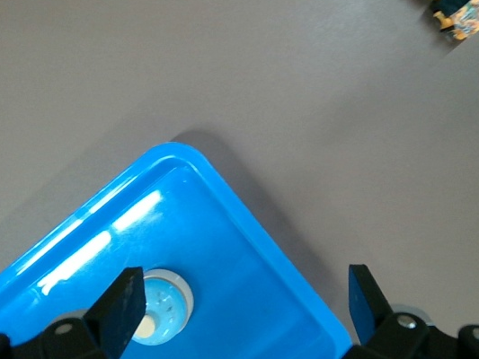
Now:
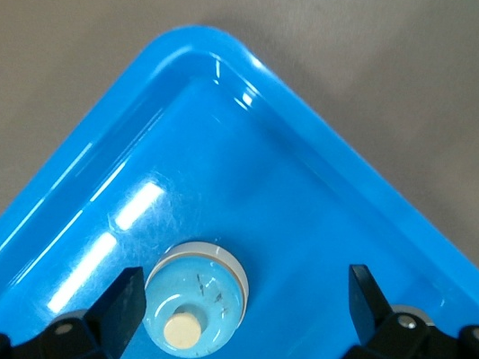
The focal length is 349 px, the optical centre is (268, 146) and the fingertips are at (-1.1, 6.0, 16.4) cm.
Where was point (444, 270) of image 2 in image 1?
[312, 312]
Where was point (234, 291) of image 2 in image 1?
[181, 305]
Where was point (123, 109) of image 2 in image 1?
[126, 185]
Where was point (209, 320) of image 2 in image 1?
[161, 322]
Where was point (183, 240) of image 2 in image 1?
[155, 266]
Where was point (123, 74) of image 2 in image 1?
[130, 166]
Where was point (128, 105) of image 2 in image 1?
[130, 184]
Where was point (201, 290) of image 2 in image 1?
[159, 302]
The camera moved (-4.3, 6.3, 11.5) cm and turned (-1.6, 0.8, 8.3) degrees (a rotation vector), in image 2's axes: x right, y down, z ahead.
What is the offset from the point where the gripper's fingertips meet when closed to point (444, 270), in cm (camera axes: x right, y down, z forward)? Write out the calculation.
Match in image 1: (312, 312)
Lens distortion: small
Without the rotation = (312, 312) rotated by (1.6, -0.8, -8.3) degrees = (329, 292)
Parallax in x = 329 − 444 = -115 px
Pixels from centre = 329 − 268 = 61 px
Depth = (focal length × move right − pixels from centre × move ahead) / parallax = (349 × (-4.3) − 61 × 11.5) / (-115) = (-1500.7 − 701.5) / (-115) = -2202.2 / (-115) = 19.1 cm
Right of the camera = (x − centre x) × depth / focal length = (444 − 268) × 19.1 / 349 = 9.6 cm
Down from the camera = (y − centre y) × depth / focal length = (270 − 146) × 19.1 / 349 = 6.8 cm
From the fingertips = (right, down, depth) − fingertips = (9.6, 6.8, 19.1) − (-1.1, 6.0, 16.4) = (10.7, 0.8, 2.7) cm
Is that point where the fingertips would close? no
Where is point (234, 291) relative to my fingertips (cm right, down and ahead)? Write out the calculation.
Match in image 1: (181, 305)
Lens distortion: small
Without the rotation = (181, 305) rotated by (1.6, -0.8, -8.3) degrees = (200, 305)
Parallax in x = 200 − 234 = -34 px
Pixels from centre = 200 − 268 = -68 px
Depth = (focal length × move right − pixels from centre × move ahead) / parallax = (349 × (-4.3) − (-68) × 11.5) / (-34) = (-1500.7 − (-782)) / (-34) = -718.7 / (-34) = 21.1 cm
Right of the camera = (x − centre x) × depth / focal length = (234 − 268) × 21.1 / 349 = -2.1 cm
Down from the camera = (y − centre y) × depth / focal length = (291 − 146) × 21.1 / 349 = 8.8 cm
From the fingertips = (right, down, depth) − fingertips = (-2.1, 8.8, 21.1) − (-1.1, 6.0, 16.4) = (-1.0, 2.8, 4.7) cm
Is that point where the fingertips would close? no
